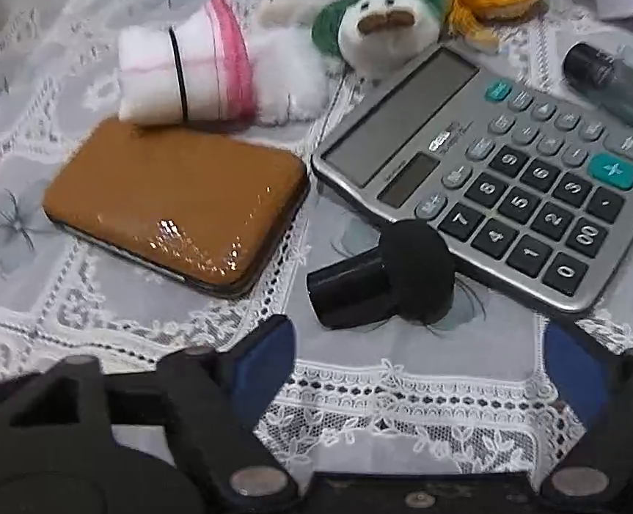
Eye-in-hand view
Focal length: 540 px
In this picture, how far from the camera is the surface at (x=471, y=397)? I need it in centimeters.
19.2
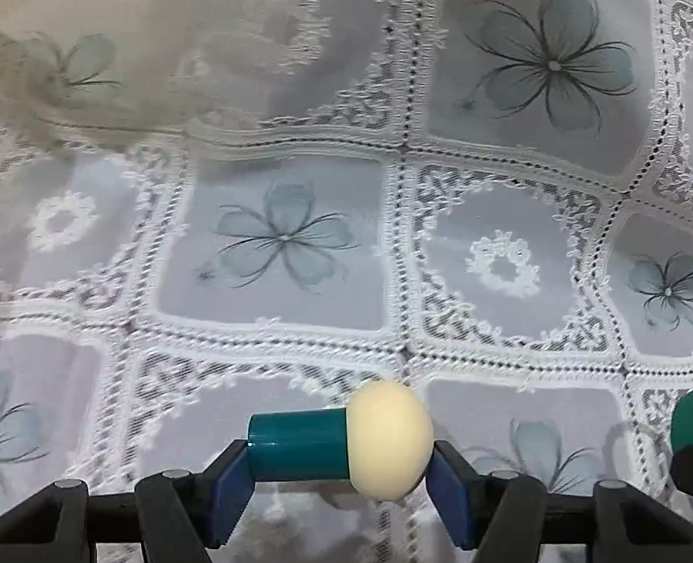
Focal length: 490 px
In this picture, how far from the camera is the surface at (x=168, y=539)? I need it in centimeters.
7.1
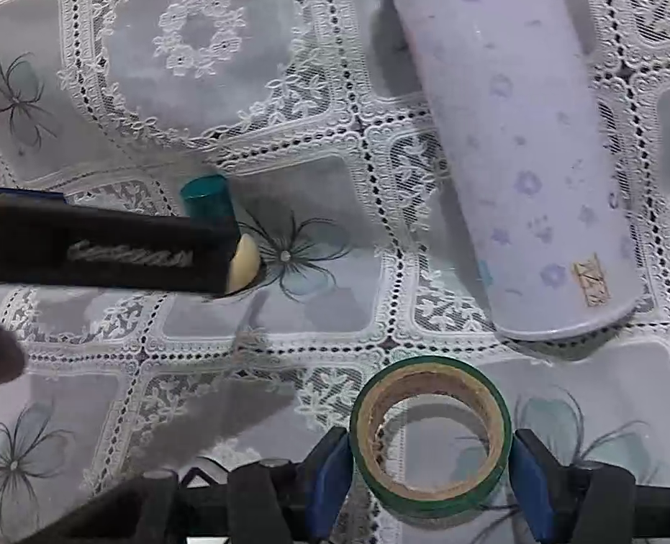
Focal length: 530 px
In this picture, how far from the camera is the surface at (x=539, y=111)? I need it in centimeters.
16.7
